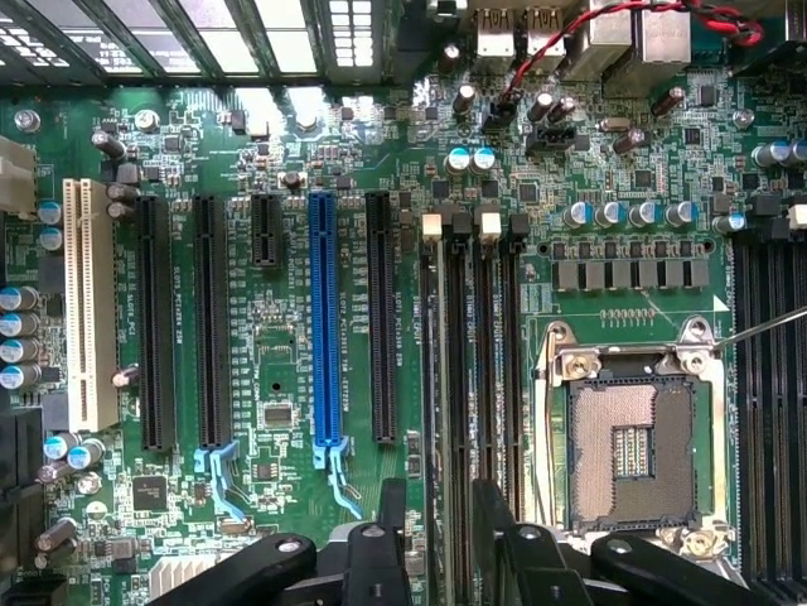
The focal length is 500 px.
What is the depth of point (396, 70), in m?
0.188
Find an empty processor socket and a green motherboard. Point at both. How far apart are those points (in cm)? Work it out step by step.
Empty processor socket: at (631, 455), depth ≈ 19.2 cm
Green motherboard: at (279, 379), depth ≈ 18.6 cm
Difference in the image plane ≈ 13.8 cm
Depth difference = 19.2 − 18.6 = 0.6 cm
Distance = √(difference in the image plane² + depth difference²) = √(13.8² + 0.6²) = 13.8 cm
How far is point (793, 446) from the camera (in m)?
0.196
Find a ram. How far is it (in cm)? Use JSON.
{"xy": [441, 417], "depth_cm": 18.8}
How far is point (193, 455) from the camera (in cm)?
17.1
